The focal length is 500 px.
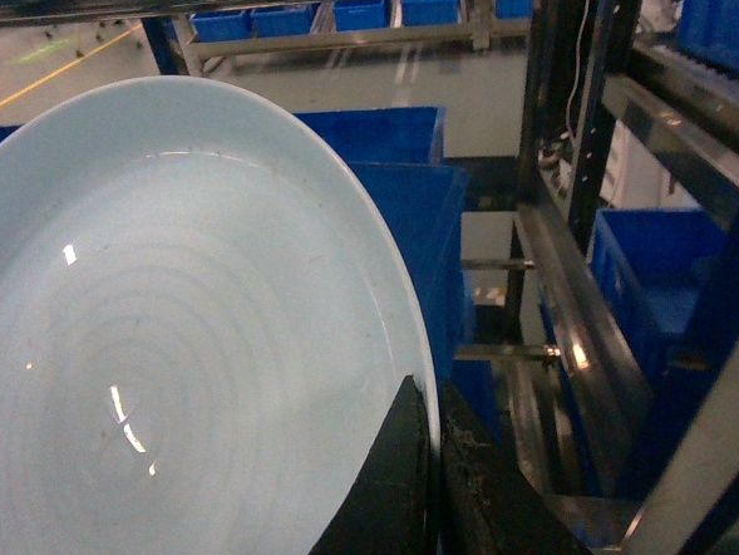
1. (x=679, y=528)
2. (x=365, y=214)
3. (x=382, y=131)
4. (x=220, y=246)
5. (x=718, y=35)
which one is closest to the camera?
(x=365, y=214)

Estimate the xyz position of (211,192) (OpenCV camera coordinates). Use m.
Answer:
(-0.043, -0.023, 0.136)

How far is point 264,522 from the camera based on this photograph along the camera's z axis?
111 mm

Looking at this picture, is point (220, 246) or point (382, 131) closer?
point (220, 246)

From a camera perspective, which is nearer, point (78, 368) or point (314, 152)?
point (314, 152)

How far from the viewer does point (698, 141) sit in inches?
19.97

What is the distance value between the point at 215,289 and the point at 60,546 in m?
0.074

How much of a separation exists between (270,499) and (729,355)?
0.209m

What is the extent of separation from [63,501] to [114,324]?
0.046m

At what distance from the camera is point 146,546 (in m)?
0.119

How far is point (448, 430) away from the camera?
81 millimetres

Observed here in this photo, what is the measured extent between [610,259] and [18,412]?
3.655 feet

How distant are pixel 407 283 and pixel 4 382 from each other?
12.6cm

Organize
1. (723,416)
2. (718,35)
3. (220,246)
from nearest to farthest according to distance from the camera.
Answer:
1. (220,246)
2. (723,416)
3. (718,35)

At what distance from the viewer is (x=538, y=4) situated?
80.5cm

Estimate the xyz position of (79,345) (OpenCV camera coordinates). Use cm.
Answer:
(-8.2, 1.9, 14.4)

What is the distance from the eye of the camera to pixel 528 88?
89.5 cm

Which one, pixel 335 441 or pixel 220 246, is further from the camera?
pixel 220 246

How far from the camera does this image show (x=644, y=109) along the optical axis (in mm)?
649

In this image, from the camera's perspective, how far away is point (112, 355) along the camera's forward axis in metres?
0.139

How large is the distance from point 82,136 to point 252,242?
0.060 m

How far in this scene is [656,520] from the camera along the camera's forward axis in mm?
310

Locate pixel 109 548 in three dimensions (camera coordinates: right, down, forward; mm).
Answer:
(-62, 65, 122)
